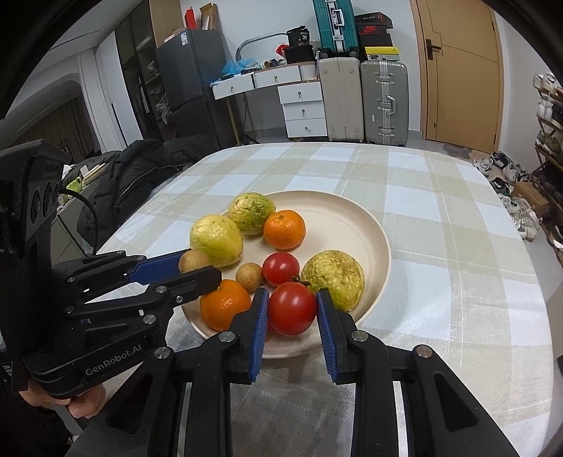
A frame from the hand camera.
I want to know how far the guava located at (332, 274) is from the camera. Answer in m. 0.142 meters
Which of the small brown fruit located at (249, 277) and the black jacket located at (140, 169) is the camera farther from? the black jacket
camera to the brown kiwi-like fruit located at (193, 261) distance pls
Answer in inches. 6.5 inches
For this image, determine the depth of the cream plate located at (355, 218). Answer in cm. 22.7 centimeters
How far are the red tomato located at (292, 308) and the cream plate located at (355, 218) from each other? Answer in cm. 14.8 centimeters
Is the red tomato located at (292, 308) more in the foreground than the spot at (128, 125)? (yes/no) yes
